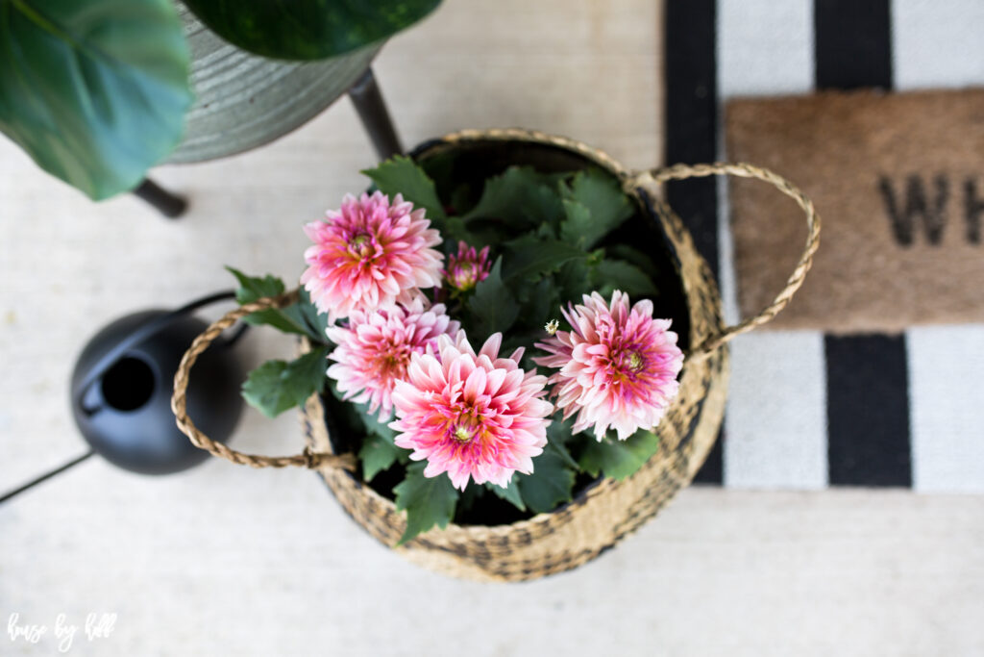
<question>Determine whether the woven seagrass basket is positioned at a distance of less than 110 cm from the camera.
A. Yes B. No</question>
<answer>A.</answer>
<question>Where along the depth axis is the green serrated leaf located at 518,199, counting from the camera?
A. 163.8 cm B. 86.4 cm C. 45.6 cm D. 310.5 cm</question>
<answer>B.</answer>
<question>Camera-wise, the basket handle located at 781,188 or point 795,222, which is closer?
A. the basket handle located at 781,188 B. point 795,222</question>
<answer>A.</answer>
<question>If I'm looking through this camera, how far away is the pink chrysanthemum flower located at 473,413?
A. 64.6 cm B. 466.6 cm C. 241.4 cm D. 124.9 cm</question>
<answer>A.</answer>
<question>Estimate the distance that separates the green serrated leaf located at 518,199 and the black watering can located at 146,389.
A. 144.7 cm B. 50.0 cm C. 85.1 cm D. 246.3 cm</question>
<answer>B.</answer>
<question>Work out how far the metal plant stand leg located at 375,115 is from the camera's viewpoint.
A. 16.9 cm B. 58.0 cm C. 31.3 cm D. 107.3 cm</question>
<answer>D.</answer>
